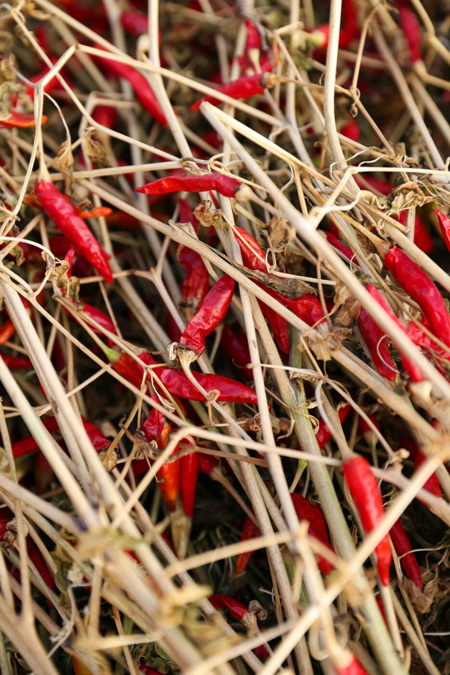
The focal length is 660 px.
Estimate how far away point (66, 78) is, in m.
0.400
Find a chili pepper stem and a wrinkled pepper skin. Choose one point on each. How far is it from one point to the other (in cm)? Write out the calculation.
Chili pepper stem: at (391, 619), depth: about 23.8 cm
Wrinkled pepper skin: at (73, 227), depth: about 30.6 cm
Difference across the image: about 20.1 cm
Depth difference = 30.6 - 23.8 = 6.8 cm
Total distance = sqrt(difference across the image^2 + depth difference^2) = sqrt(20.1^2 + 6.8^2) = 21.2 cm
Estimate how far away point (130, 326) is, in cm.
34.4
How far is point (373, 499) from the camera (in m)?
0.234
